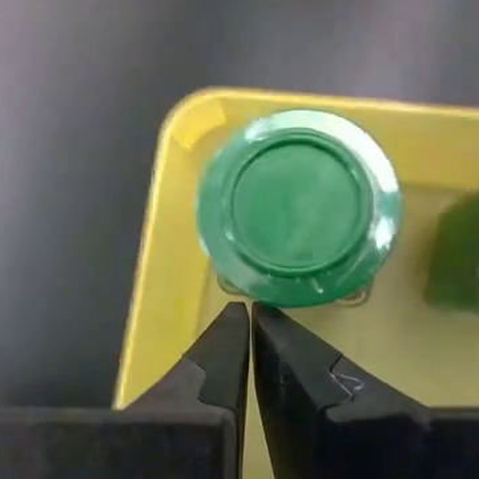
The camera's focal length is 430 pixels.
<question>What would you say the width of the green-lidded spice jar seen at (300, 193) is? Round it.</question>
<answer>4 cm</answer>
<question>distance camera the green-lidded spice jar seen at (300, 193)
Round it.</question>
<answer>9 cm</answer>
